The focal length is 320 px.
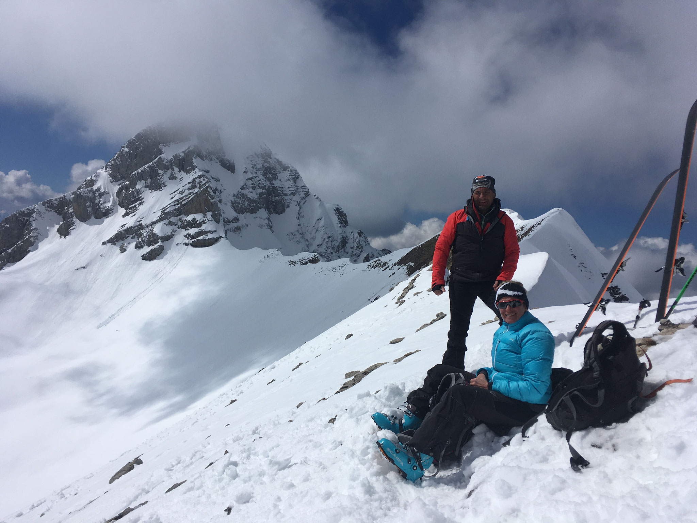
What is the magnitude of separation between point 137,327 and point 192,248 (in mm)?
34396

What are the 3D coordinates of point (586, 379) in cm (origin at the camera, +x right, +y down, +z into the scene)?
(184, 91, 250)

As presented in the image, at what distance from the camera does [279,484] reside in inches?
150

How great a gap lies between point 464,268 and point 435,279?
45 centimetres

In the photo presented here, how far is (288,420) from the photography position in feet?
20.2

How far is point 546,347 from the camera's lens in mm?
2840

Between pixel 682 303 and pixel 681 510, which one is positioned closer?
pixel 681 510

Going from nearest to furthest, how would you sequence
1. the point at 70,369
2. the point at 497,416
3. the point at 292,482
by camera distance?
the point at 497,416 → the point at 292,482 → the point at 70,369

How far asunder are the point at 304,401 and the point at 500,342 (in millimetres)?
5061

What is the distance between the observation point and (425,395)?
3.56 metres

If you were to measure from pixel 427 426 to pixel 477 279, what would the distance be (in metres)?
2.10

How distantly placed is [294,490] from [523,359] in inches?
110

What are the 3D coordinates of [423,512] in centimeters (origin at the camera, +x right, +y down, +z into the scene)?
(58, 193, 249)

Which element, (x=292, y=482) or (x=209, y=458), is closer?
(x=292, y=482)

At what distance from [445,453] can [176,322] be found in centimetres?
3812

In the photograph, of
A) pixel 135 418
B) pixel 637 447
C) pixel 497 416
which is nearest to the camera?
pixel 637 447

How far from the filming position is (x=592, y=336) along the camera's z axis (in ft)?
8.14

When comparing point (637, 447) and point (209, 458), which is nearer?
point (637, 447)

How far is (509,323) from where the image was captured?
3162 millimetres

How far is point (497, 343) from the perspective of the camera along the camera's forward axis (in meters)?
3.32

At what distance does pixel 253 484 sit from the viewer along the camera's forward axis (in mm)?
4051

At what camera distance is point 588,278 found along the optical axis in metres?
12.0

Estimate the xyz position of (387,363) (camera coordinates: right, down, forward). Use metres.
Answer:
(0.87, 2.25, 7.12)
